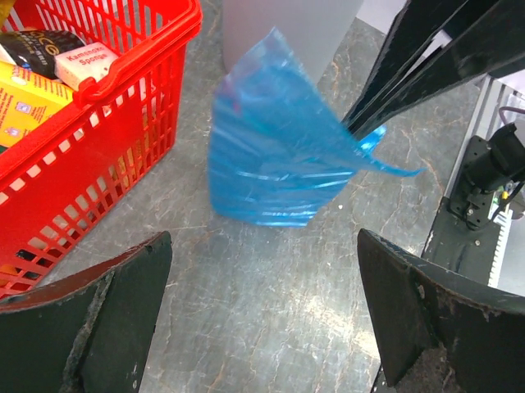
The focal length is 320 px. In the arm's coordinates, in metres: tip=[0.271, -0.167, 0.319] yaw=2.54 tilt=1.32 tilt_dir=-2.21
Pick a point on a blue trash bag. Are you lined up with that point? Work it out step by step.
Blue trash bag: pixel (283, 155)
Going straight down, the gripper lands at: (233, 312)
Gap right in the image ≈ 0.013 m
Gap up in the image ≈ 0.055 m
Image right, in the arm's axes = (cos(yaw), sin(yaw)) = (cos(2.54), sin(2.54)) = (-0.824, 0.566)
Image up, in the arm's axes = (-sin(yaw), cos(yaw)) = (-0.566, -0.824)
Move = gap right × image right + gap up × image up = 0.013 × (-0.824, 0.566) + 0.055 × (-0.566, -0.824) = (-0.042, -0.038) m
New position = tip + move = (0.271, -0.167) + (-0.042, -0.038) = (0.229, -0.205) m
Distance to move = √((-0.042)² + (-0.038)²) = 0.057 m
Lined up (within 0.02 m)? 0.057 ≥ 0.02, so no
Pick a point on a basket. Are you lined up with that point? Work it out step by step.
Basket: pixel (68, 172)
Going straight down, the gripper lands at: (233, 312)
Gap right in the image ≈ -0.167 m
Gap up in the image ≈ 0.105 m
Image right, in the arm's axes = (cos(yaw), sin(yaw)) = (cos(2.54), sin(2.54)) = (-0.824, 0.566)
Image up, in the arm's axes = (-sin(yaw), cos(yaw)) = (-0.566, -0.824)
Move = gap right × image right + gap up × image up = -0.167 × (-0.824, 0.566) + 0.105 × (-0.566, -0.824) = (0.078, -0.181) m
New position = tip + move = (0.271, -0.167) + (0.078, -0.181) = (0.349, -0.348) m
Distance to move = √(0.078² + (-0.181)²) = 0.197 m
Lined up (within 0.02 m)? 0.197 ≥ 0.02, so no
